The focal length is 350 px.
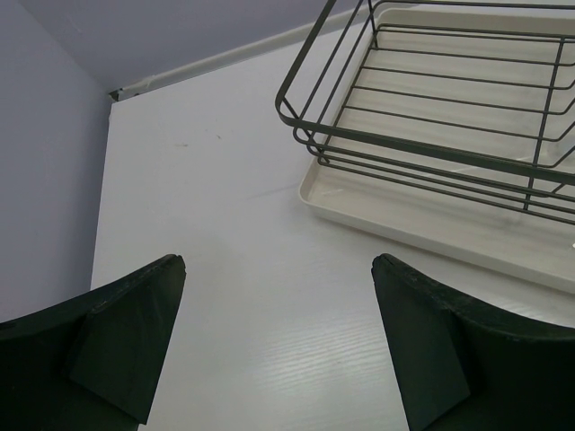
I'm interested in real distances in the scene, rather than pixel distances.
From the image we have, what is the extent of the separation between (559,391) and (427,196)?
0.312m

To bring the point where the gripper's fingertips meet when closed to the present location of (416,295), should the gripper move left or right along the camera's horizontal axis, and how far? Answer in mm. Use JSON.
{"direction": "right", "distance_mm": 41}

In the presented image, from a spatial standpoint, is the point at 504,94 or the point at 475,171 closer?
the point at 475,171

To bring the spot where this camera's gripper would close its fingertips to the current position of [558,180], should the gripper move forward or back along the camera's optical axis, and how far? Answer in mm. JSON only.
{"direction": "forward", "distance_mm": 64}

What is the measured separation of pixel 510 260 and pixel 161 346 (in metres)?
0.296

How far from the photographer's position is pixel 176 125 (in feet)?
1.665

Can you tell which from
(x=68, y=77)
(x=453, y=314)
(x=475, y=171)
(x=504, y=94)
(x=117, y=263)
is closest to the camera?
(x=453, y=314)

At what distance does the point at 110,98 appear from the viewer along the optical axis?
609mm

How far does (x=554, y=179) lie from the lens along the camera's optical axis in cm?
21.3

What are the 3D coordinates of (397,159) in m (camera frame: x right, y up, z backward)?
(0.111, 0.063, -0.362)

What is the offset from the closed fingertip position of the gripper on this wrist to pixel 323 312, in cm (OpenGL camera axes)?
(3.9, -7.3, -19.4)

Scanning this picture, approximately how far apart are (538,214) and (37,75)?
23.69 inches

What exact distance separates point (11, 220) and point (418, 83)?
18.78 inches

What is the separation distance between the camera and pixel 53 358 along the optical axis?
0.229ft

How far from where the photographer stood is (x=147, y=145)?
505mm

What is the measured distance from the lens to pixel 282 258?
37.9cm

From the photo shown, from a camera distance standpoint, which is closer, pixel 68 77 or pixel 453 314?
pixel 453 314

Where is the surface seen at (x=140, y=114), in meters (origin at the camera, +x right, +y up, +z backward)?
(-0.230, 0.164, -0.538)

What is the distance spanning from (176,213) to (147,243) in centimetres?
5.1

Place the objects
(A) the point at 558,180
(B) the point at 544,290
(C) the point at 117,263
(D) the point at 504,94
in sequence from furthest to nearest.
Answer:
(C) the point at 117,263 > (D) the point at 504,94 > (B) the point at 544,290 > (A) the point at 558,180

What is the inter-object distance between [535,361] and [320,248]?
0.322 meters

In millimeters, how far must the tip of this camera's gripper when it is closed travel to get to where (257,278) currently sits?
233

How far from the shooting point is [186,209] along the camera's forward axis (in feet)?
1.439

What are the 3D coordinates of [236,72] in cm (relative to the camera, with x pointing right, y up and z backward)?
(-8.0, 22.2, -52.4)

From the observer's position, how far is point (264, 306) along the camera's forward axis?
1.183 ft

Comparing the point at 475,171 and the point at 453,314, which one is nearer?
the point at 453,314

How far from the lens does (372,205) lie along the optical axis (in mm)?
355
